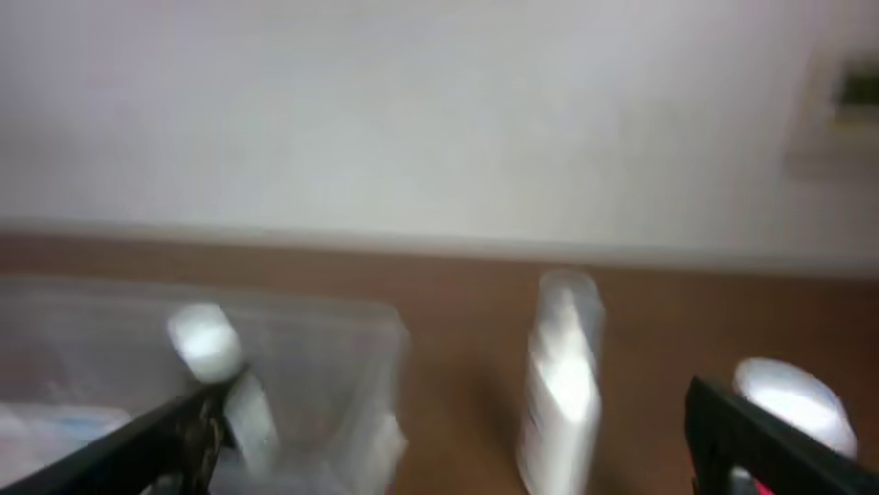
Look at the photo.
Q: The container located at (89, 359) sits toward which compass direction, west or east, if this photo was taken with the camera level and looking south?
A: East
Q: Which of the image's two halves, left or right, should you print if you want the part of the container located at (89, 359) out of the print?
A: Right
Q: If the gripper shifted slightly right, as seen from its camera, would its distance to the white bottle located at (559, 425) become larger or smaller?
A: Smaller
